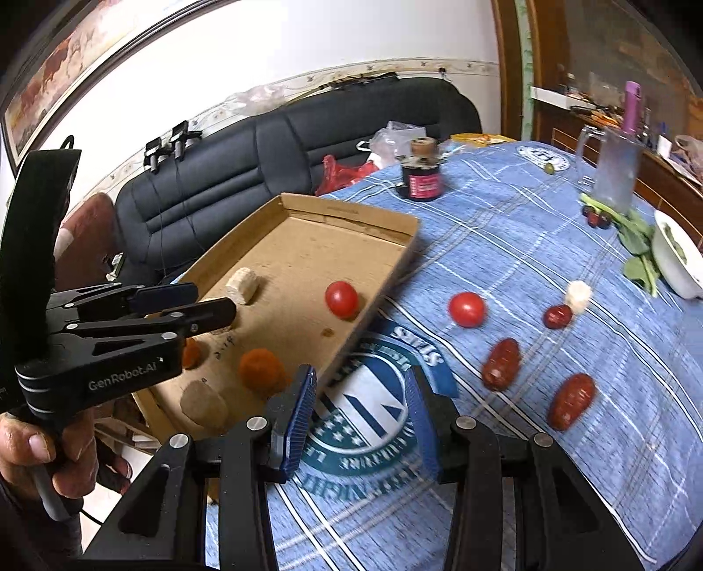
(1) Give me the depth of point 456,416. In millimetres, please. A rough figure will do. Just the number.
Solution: 83
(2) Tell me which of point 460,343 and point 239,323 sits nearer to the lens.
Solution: point 460,343
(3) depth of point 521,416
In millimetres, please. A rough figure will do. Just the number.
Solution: 161
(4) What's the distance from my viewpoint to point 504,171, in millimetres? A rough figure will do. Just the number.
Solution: 381
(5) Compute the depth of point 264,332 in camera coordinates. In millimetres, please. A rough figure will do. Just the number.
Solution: 238
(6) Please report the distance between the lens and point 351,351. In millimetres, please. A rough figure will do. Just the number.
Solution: 220
